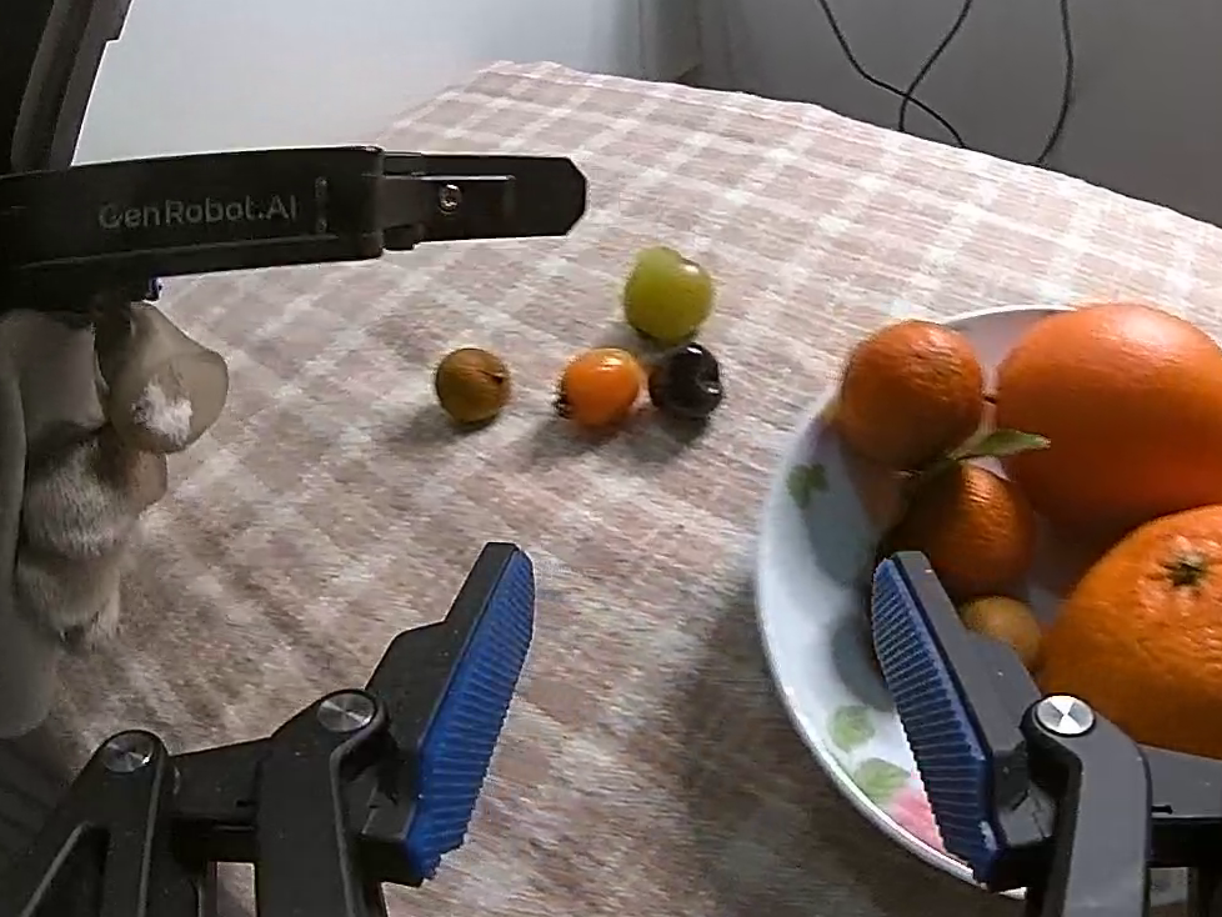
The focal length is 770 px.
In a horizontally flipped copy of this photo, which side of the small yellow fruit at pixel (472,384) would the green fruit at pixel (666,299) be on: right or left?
Left.
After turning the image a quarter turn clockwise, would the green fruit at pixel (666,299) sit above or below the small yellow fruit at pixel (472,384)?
Below.
